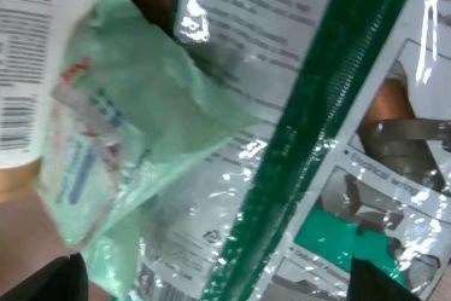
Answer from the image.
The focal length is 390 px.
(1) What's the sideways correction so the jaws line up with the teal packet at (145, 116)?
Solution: 0.8 inches to the left.
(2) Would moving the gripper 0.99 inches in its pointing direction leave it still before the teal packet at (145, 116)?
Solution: Yes.
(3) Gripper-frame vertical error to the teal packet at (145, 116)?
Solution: 0.9 inches up.
